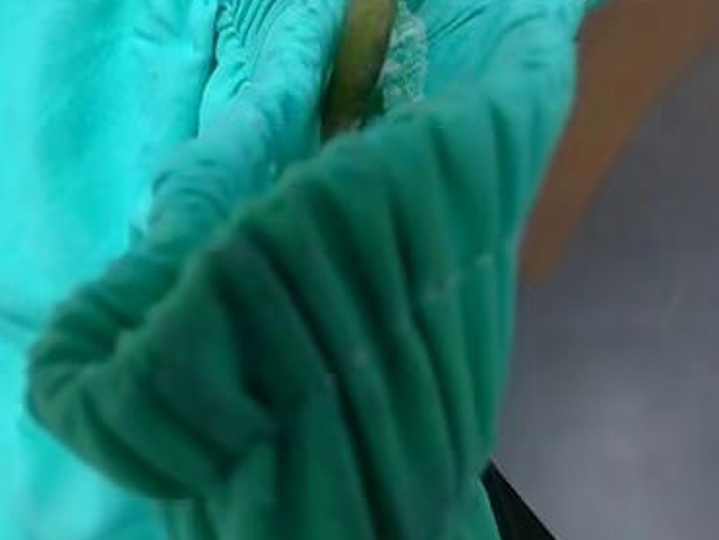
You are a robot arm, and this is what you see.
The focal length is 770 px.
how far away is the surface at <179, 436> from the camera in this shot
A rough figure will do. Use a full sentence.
From where the picture was taken, the surface at <179, 436> is about 59 mm away.

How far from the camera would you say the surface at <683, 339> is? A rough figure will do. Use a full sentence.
The camera depth at the surface at <683, 339> is 1001 mm.

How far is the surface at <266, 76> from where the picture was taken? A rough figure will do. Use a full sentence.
The surface at <266, 76> sits 83 mm from the camera.

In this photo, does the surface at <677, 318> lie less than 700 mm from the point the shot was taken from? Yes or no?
No.

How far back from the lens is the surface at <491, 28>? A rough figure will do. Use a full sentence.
The camera depth at the surface at <491, 28> is 78 mm.

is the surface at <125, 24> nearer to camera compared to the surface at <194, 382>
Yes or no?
No.

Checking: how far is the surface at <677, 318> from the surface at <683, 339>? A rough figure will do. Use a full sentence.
As the crow flies, the surface at <677, 318> to the surface at <683, 339> is 29 mm.

